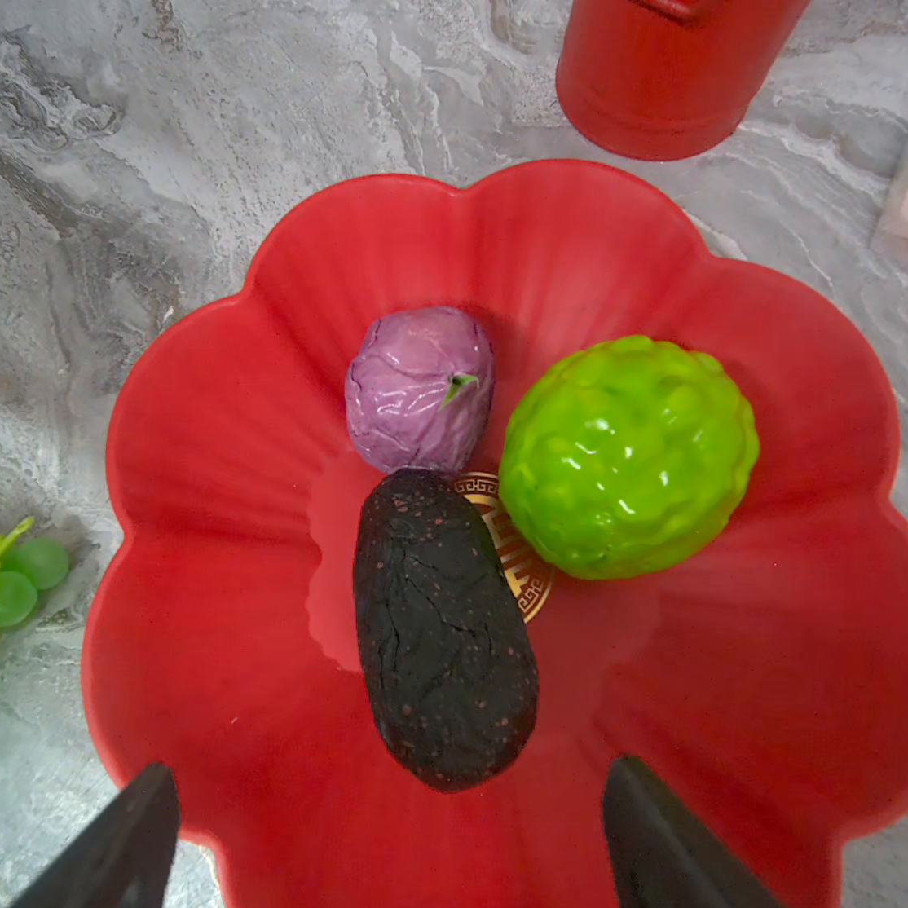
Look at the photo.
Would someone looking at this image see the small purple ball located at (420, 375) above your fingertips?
yes
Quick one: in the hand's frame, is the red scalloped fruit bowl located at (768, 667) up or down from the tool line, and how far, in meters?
0.039 down
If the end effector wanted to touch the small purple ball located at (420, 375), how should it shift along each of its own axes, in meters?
0.013 right / 0.037 up / 0.108 forward
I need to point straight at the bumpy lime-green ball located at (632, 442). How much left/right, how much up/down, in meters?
0.068 right / 0.030 up
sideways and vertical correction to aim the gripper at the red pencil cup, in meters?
0.115 right / 0.127 up
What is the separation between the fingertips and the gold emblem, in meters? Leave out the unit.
0.126
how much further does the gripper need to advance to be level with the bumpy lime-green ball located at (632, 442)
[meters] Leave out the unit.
0.073
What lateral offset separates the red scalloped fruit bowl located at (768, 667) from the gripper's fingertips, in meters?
0.123 right
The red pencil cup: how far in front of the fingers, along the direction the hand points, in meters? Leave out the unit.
0.200
